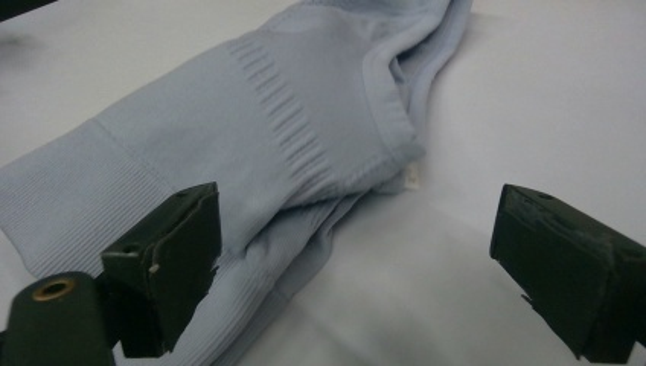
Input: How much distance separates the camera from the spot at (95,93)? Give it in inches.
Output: around 11.0 inches
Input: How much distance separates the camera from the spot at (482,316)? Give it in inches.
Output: around 4.9 inches
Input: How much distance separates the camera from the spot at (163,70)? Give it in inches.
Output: around 11.4 inches
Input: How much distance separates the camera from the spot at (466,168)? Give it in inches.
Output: around 6.8 inches
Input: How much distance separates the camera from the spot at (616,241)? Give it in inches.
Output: around 2.5 inches
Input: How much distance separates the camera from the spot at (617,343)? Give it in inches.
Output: around 2.5 inches
